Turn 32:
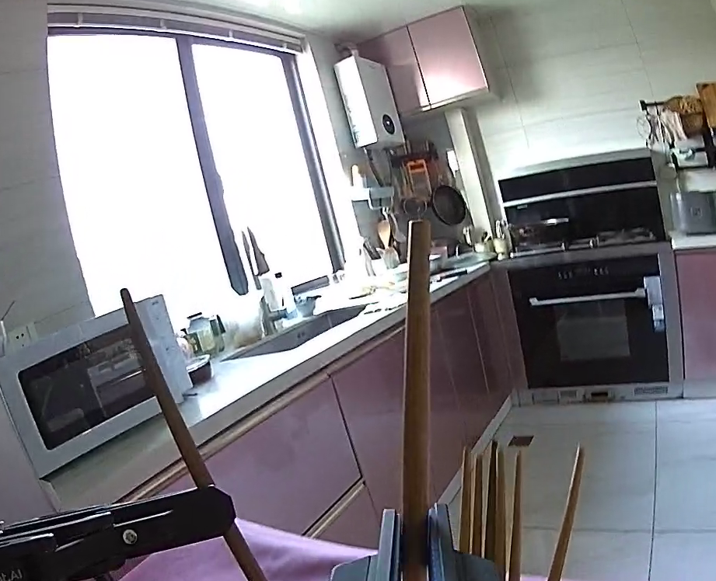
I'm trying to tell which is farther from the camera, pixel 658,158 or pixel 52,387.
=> pixel 658,158
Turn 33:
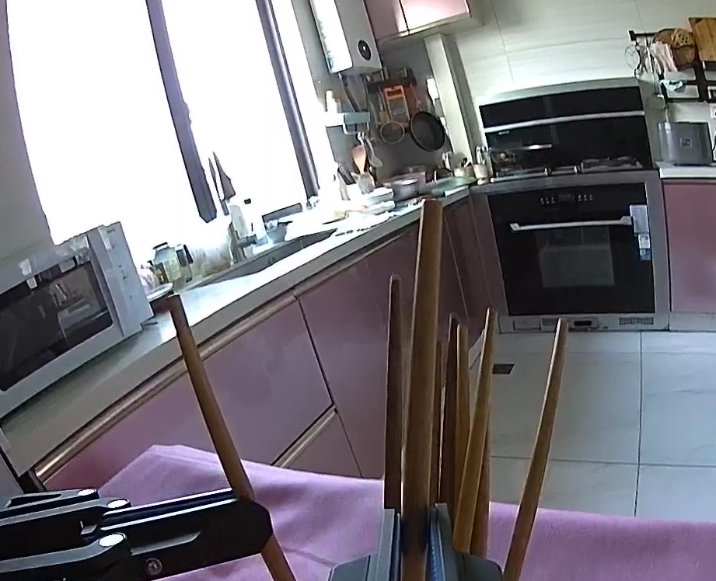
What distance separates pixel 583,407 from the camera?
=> around 1.58 m
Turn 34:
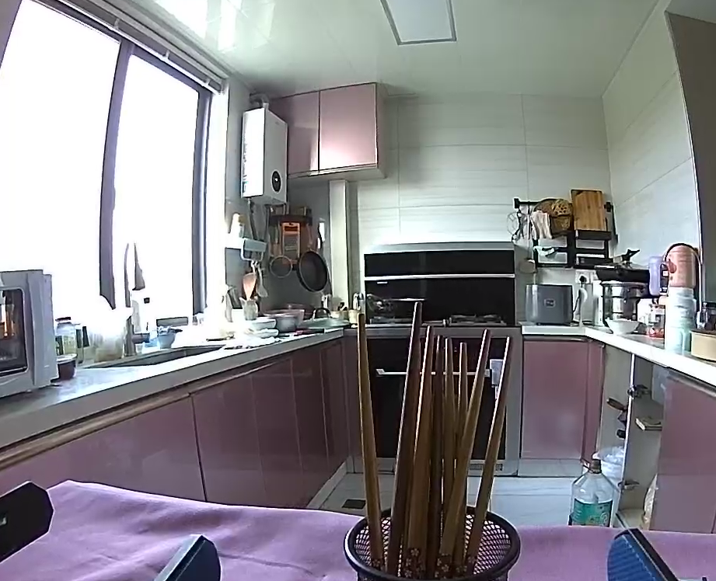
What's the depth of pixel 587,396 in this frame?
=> around 2.12 m
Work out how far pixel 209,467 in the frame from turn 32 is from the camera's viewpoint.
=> around 0.83 m
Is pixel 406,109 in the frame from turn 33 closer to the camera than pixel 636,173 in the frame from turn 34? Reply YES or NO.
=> NO
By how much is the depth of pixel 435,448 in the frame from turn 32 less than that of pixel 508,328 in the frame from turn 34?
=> 0.66 m
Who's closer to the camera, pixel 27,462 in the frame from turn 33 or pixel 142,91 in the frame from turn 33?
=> pixel 27,462 in the frame from turn 33
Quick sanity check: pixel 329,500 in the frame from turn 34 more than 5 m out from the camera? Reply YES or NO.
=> NO
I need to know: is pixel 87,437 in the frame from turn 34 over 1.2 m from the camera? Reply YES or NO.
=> NO
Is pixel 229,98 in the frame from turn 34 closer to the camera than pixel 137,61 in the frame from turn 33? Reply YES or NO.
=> NO
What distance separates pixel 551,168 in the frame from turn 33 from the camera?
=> around 2.18 m
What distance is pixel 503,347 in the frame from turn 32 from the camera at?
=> around 2.34 m
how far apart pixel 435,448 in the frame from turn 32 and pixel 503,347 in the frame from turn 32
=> around 0.91 m
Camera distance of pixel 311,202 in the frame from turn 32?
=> around 2.42 m
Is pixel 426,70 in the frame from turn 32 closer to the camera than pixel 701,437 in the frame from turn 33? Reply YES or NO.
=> NO
